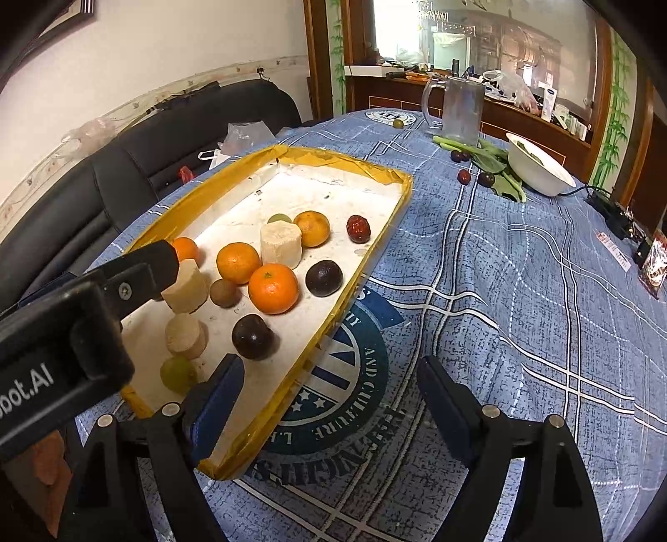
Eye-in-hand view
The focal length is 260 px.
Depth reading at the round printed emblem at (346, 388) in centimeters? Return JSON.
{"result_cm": 14.4}
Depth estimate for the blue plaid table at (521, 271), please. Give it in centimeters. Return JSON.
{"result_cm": 18.1}
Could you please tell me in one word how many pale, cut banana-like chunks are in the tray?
Three
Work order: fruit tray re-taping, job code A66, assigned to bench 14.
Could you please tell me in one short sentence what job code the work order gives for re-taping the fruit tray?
The job code is A66.
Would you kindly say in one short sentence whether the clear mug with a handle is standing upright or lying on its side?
The mug is standing upright.
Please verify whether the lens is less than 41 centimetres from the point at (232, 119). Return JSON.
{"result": false}
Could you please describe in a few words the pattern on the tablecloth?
Pale crossing lines over small print
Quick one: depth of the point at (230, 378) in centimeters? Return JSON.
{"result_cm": 9.1}
